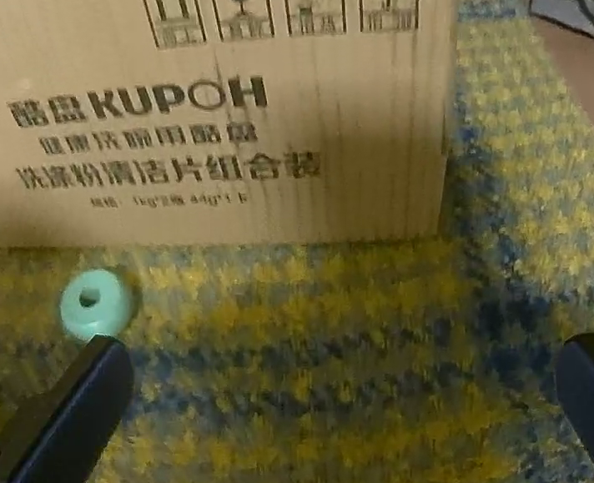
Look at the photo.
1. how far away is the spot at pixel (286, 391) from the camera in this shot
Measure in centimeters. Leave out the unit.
19.4
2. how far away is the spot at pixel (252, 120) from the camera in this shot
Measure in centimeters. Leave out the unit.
17.4
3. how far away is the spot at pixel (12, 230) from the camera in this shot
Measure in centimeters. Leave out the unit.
24.0
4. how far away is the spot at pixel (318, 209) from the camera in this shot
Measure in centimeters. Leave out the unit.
21.1
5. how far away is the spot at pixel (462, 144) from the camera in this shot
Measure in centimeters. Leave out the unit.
26.5
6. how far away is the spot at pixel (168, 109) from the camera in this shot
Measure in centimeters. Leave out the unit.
17.3
